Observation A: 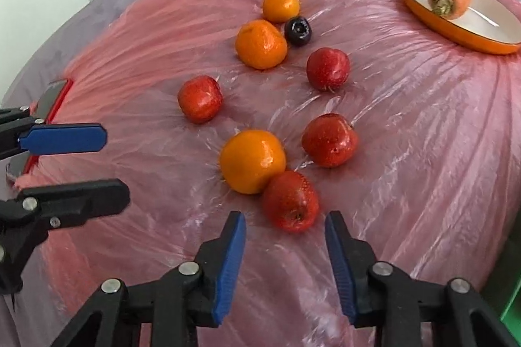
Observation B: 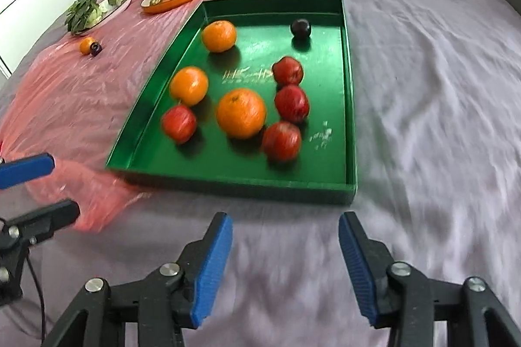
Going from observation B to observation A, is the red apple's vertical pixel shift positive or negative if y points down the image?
positive
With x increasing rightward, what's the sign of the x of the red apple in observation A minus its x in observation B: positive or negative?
positive
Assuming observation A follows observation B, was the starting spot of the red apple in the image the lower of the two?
no
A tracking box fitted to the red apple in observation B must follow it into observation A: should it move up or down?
down
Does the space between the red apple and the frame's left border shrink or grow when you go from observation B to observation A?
grow
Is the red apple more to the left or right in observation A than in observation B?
right
